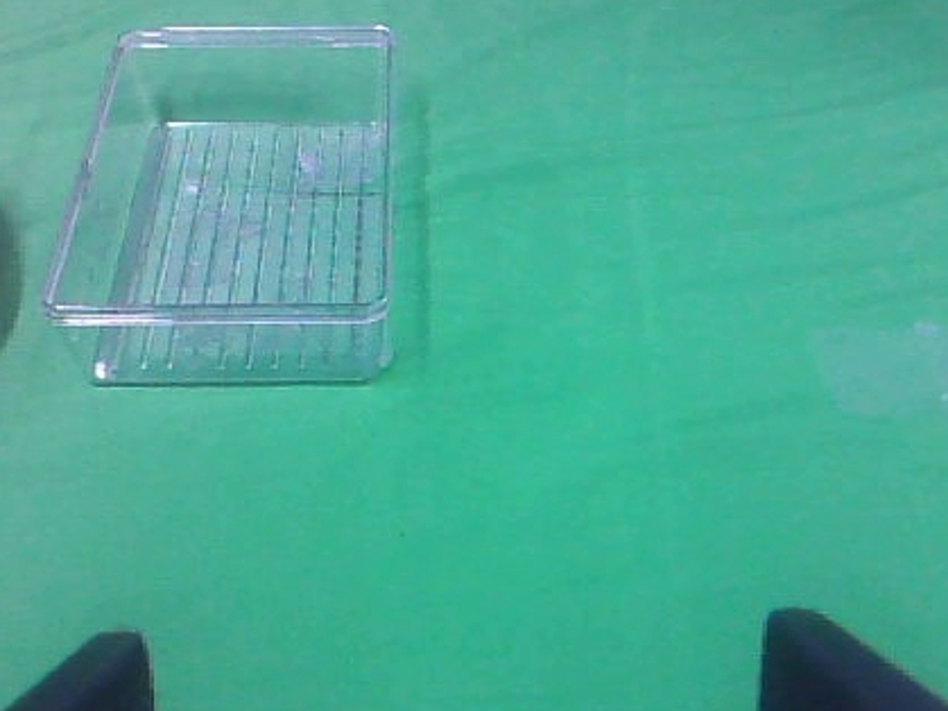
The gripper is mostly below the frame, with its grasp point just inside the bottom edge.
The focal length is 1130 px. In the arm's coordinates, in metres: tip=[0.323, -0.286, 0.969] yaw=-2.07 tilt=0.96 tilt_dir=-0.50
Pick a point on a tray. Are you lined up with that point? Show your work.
Tray: pixel (243, 200)
Going straight down, the gripper lands: below the image
Error right in the image: about -0.087 m
Error up in the image: about 0.345 m
Image right, in the arm's axes = (cos(yaw), sin(yaw)) = (cos(-2.07), sin(-2.07)) = (-0.479, -0.878)
Image up, in the arm's axes = (-sin(yaw), cos(yaw)) = (0.878, -0.479)
Move = error right * image right + error up * image up = -0.087 * (-0.479, -0.878) + 0.345 * (0.878, -0.479) = (0.345, -0.089) m
Target = tip + move = (0.323, -0.286) + (0.345, -0.089) = (0.668, -0.375) m
Length of the move = sqrt(0.345^2 + (-0.089)^2) = 0.356 m
Lined up (within 0.02 m)? 0.356 >= 0.02, so no
